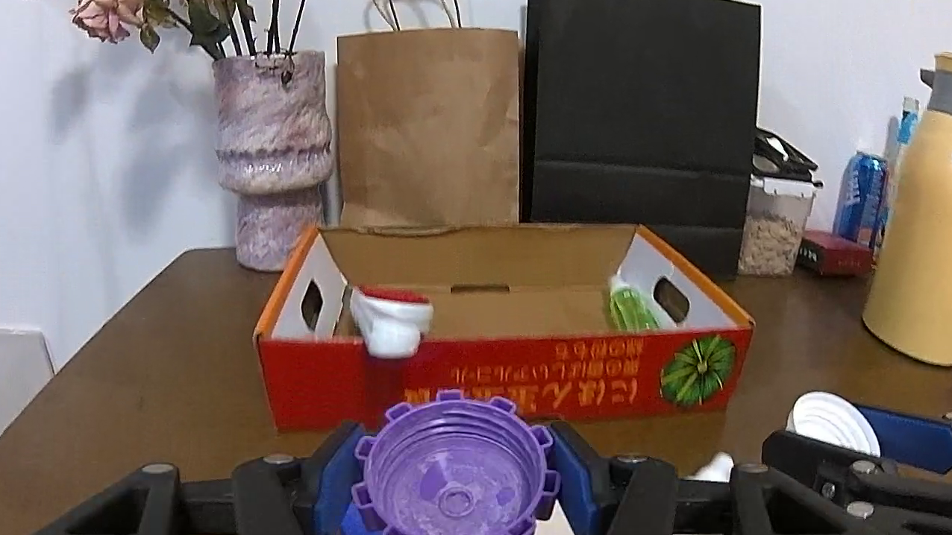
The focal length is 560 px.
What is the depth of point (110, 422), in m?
0.347
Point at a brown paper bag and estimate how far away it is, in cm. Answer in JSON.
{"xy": [427, 124], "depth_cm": 59.8}
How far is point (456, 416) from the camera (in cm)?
14.9
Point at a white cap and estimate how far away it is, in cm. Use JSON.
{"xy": [830, 419], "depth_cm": 16.6}
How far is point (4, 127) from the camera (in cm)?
62.9
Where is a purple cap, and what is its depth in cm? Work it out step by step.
Location: (455, 498)
Endpoints: (362, 468), (554, 503)
Apparent span = √((554 − 362)² + (503 − 468)²) = 195 px
True span ≈ 4.8 cm
Depth = focal length × true span / apparent span = 560 × 4.8 / 195 = 13.8 cm
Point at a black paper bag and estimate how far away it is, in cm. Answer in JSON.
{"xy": [644, 121], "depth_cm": 55.2}
